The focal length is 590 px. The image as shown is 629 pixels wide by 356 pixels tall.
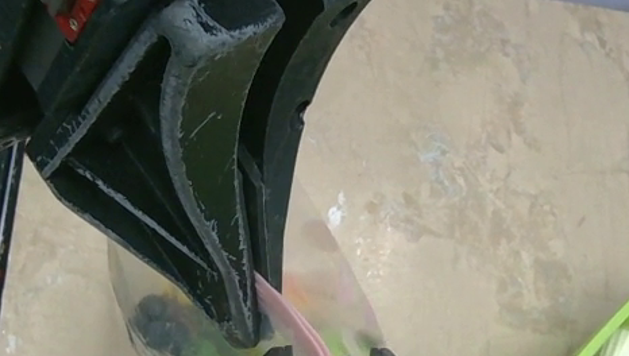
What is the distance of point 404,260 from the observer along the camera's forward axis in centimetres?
51.5

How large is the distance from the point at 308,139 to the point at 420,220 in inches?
5.01

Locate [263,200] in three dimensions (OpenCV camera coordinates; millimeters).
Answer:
(-13, 6, 155)

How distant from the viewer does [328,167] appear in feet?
1.761

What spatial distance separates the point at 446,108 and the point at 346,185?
0.143 metres

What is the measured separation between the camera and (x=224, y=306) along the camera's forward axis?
17.3 cm

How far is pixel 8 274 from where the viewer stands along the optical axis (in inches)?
17.39

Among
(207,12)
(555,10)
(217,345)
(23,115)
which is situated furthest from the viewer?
(555,10)

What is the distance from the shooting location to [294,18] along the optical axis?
12.0 centimetres

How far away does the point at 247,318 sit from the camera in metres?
0.172

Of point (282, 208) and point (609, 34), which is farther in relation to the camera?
point (609, 34)

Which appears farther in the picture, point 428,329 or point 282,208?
point 428,329

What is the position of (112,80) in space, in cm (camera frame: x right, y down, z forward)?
(-3.8, -1.8, 11.4)

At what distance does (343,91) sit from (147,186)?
0.429m

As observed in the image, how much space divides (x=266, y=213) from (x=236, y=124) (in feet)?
0.113

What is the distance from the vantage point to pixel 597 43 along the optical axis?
0.683 m

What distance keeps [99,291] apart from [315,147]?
0.726 feet

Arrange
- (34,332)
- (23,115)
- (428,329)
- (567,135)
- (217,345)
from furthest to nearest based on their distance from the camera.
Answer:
(567,135) > (428,329) > (34,332) > (217,345) > (23,115)

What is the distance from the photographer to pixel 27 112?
0.152 m

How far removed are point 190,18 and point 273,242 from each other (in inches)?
3.25

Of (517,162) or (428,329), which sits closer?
(428,329)

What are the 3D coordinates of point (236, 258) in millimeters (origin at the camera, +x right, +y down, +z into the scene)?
(-21, 22, 156)

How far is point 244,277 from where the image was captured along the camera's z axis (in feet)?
0.530
